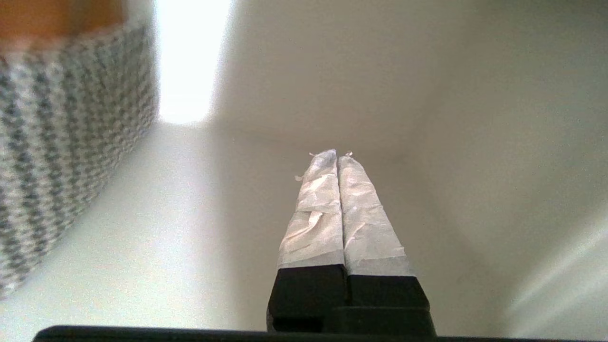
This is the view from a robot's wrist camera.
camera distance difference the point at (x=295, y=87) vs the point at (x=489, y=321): 12.7 centimeters
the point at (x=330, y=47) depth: 51.0 centimeters
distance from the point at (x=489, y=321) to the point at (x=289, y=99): 46.2 centimeters
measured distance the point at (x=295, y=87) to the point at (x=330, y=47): 9.2 centimeters
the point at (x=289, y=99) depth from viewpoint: 55.8 centimeters
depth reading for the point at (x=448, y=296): 41.6 centimeters
